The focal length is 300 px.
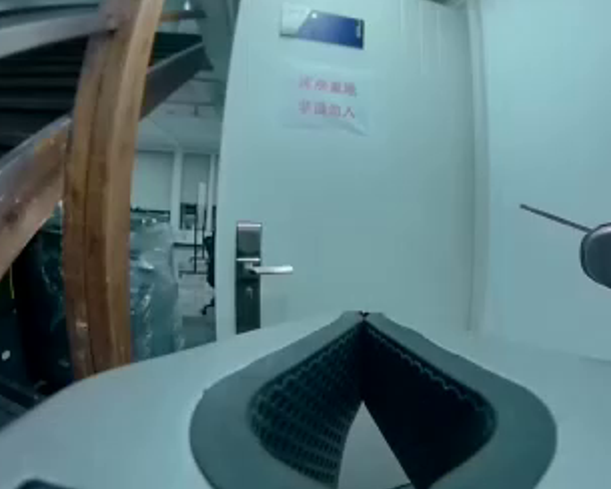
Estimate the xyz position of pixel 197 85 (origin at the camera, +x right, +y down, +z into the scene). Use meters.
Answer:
(-1.186, -1.594, 2.837)

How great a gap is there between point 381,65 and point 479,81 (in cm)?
38.4

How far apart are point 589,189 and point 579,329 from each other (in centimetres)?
37.3

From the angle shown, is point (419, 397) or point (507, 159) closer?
point (419, 397)

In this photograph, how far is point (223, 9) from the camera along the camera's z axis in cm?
144.4

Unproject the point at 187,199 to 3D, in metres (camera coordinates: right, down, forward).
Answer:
(-1.645, -0.574, 4.141)

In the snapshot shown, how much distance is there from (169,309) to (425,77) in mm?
1656

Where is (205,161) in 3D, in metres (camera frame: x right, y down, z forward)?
(-1.392, -1.084, 4.009)

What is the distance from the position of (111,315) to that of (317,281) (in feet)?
1.976

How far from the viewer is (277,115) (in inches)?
32.46

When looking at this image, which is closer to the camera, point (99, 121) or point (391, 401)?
point (391, 401)

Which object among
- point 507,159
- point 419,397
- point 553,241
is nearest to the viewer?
point 419,397

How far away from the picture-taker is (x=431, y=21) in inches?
32.93

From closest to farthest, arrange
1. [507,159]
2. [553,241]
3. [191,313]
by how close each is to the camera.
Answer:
[553,241], [507,159], [191,313]

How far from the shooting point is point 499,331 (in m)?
0.901

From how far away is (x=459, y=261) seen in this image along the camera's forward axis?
3.268ft

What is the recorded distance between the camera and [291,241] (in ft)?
2.924

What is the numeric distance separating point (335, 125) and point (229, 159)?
32.8 cm

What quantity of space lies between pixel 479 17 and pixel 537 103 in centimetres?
46.1

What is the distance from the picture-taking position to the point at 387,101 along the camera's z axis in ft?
2.836

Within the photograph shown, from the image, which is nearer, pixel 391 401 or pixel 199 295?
pixel 391 401

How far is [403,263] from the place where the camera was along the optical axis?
0.960 metres

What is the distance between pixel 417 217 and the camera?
0.943m
